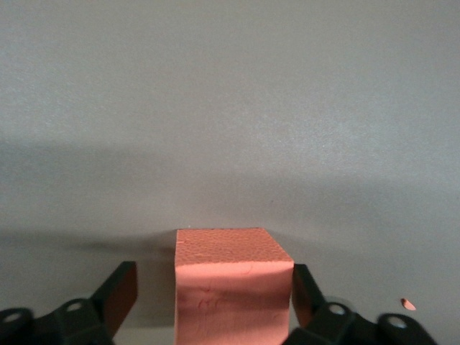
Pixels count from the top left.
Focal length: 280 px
(1) Exercise: find the lateral displacement from the fingertips to the orange block at (228, 284).
Solution: Right by 0.9cm
(2) From this vantage point, how far off is the orange block at (228, 284)?
A. 7.8cm
B. 13.3cm
C. 4.6cm
D. 2.7cm
Solution: B
